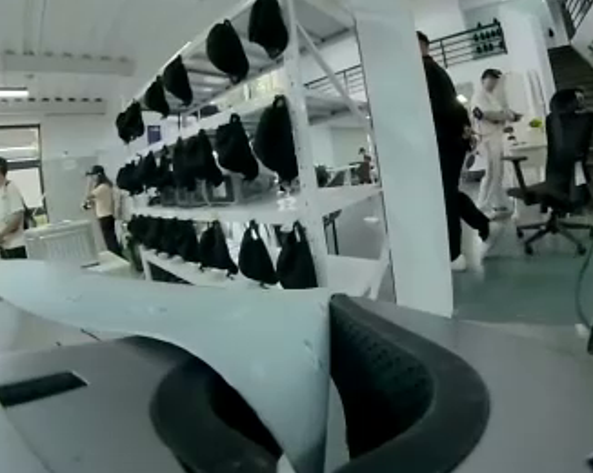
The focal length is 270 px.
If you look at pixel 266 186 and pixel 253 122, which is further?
pixel 266 186

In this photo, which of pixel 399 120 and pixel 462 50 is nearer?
pixel 399 120

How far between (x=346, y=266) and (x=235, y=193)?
685mm

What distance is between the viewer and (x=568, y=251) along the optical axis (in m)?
1.41

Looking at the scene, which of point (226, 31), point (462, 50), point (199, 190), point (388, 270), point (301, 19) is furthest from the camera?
point (462, 50)

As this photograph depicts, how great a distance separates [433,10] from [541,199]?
600.6 centimetres

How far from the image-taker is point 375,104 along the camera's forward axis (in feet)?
3.49

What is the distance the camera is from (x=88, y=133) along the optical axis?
154.49 inches

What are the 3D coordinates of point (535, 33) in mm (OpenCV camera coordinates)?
(2239, -1778, 1523)

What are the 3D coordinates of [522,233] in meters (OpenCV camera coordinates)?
(1.828, 0.079, 1.855)

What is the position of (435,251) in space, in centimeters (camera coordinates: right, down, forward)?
(61.5, 9.1, 116.6)

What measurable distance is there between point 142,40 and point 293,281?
3.17 metres

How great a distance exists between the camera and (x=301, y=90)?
0.78 meters

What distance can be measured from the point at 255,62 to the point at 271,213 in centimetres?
108.1

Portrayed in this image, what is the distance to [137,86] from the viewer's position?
3.40 meters

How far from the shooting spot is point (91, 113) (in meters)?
3.88

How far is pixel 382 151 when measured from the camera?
3.642 ft

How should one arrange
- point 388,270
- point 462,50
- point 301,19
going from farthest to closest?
point 462,50 → point 388,270 → point 301,19

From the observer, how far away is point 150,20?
206.4cm

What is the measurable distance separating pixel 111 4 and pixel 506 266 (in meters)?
3.79

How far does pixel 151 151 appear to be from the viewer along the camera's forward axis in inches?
63.59

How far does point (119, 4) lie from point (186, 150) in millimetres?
2019
